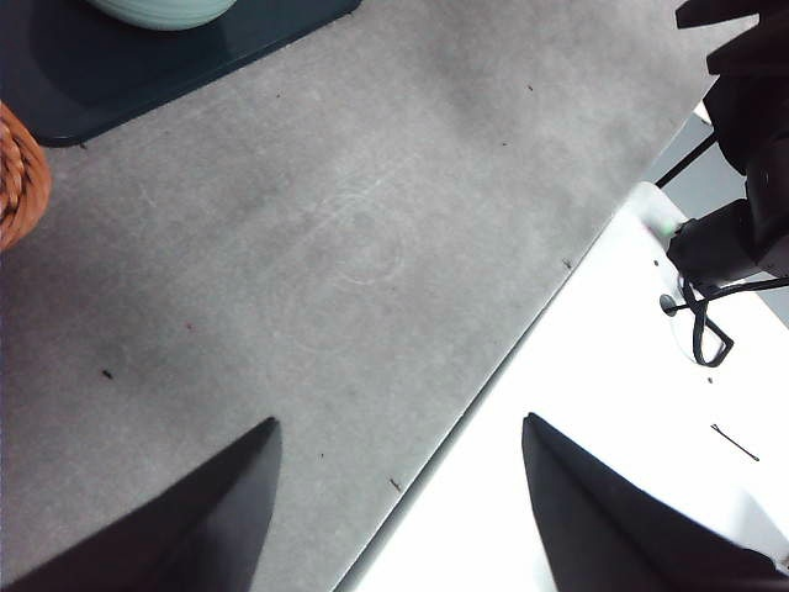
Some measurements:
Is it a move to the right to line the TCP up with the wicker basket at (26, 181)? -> no
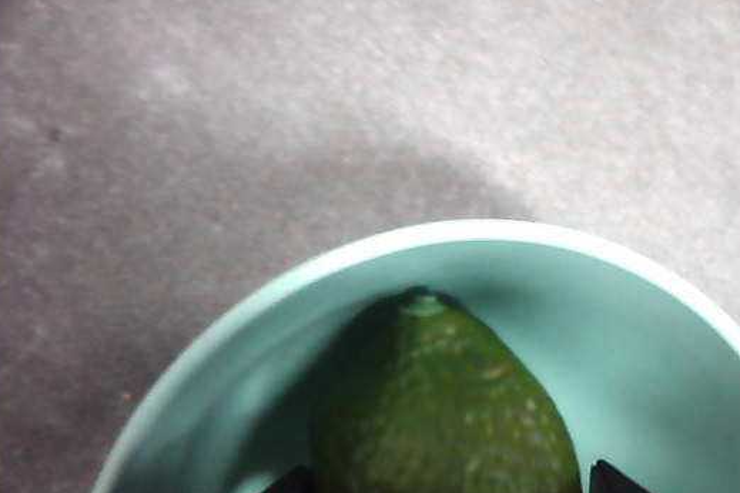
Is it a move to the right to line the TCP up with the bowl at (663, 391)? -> yes
